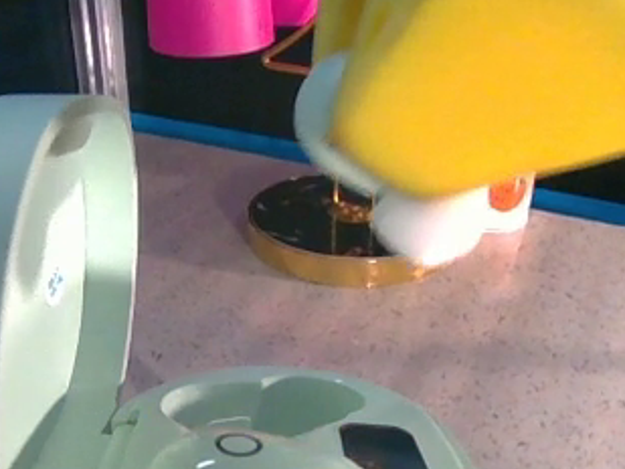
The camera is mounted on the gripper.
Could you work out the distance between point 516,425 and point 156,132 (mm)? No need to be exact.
571
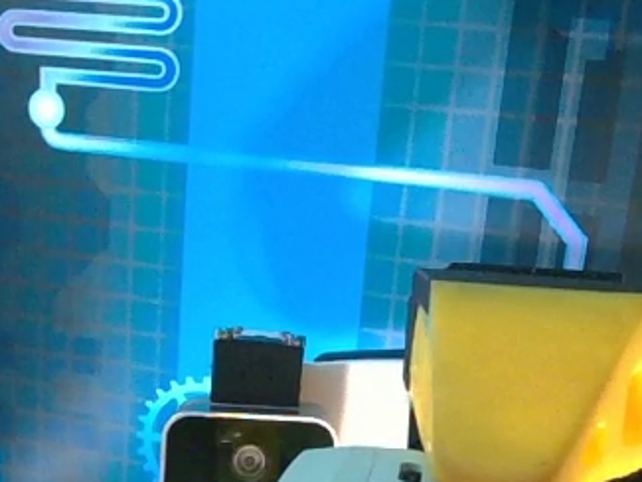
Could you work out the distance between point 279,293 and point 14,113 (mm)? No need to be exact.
338
